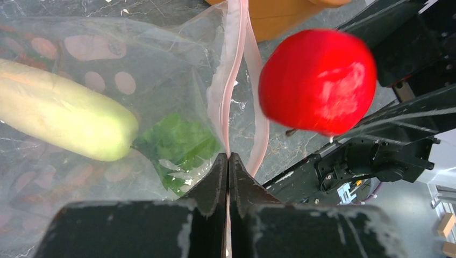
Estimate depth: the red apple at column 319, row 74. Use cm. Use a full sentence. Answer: The red apple at column 319, row 74 lies at roughly 13.0 cm from the camera.
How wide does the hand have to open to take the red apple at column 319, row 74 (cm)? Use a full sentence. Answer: The red apple at column 319, row 74 has a width of 6.9 cm.
